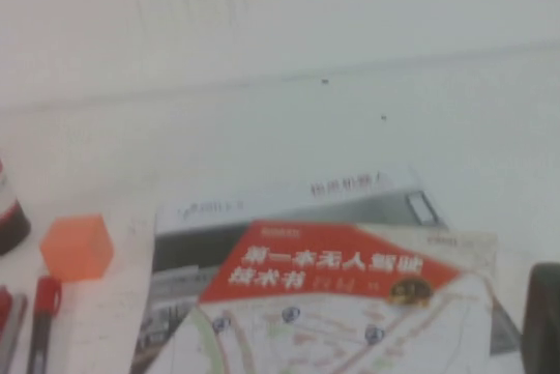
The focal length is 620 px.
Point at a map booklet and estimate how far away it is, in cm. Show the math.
Position in the image: (327, 327)
Edge pixels: (179, 327), (490, 327)
Size in pixels = 490 - 179 = 311 px
Real size ≈ 17.8 cm
Distance from the camera = focal length · real size / size in pixels = 620 · 17.8 / 311 = 35.5 cm
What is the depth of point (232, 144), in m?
0.648
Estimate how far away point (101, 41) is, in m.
0.777
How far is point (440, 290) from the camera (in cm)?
37.3
